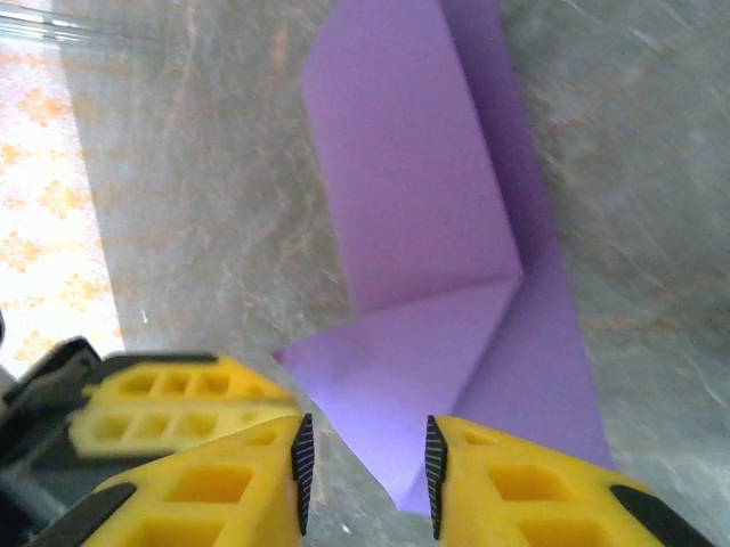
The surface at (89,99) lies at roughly 540 mm from the camera.
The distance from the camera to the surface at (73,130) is 671 mm.
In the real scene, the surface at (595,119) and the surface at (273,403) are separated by 116 mm, point to point.
